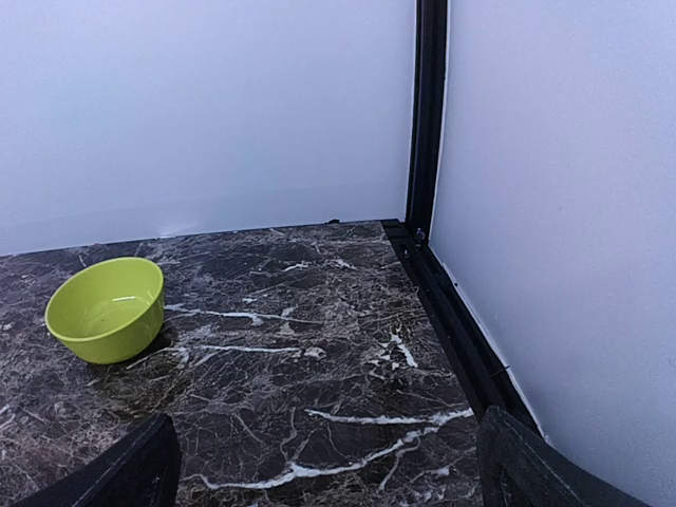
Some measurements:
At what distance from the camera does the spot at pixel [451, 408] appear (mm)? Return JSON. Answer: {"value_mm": 230}
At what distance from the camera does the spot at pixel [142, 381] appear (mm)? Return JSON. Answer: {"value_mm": 249}
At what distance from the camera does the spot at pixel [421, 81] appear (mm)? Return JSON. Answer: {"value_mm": 399}
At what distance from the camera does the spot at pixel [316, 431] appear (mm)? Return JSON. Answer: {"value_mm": 220}
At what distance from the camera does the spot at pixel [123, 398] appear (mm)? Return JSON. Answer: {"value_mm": 234}
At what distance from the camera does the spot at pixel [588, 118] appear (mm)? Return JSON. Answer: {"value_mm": 178}
